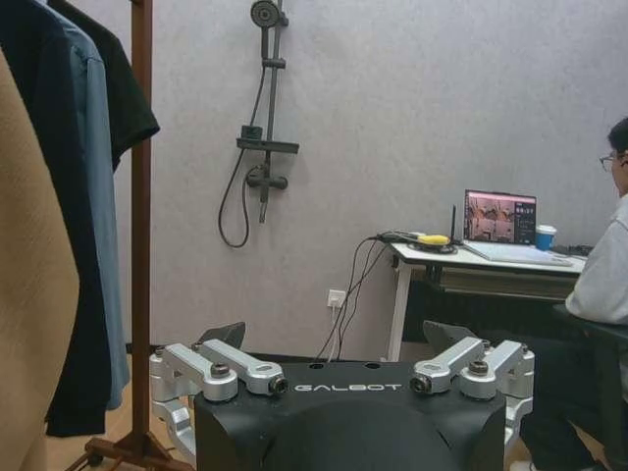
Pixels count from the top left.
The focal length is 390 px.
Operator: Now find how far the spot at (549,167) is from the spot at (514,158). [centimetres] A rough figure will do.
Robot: 17 cm
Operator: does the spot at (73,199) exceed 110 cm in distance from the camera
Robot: nope
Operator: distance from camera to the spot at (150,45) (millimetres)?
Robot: 976 mm
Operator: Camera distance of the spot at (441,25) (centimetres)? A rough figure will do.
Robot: 169 cm
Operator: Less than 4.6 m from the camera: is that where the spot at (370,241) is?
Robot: yep
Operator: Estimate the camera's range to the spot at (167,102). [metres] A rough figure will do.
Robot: 1.73 m
